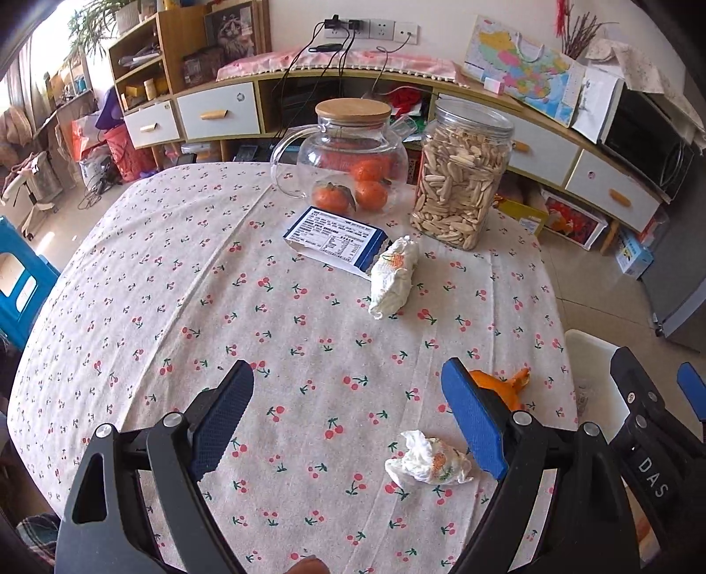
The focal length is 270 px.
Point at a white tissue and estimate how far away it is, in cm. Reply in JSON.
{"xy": [391, 273], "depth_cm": 23.5}
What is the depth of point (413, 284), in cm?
26.3
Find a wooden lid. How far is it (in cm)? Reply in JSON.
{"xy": [344, 110], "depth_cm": 23.9}
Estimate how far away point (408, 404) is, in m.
0.196
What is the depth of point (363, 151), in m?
0.262
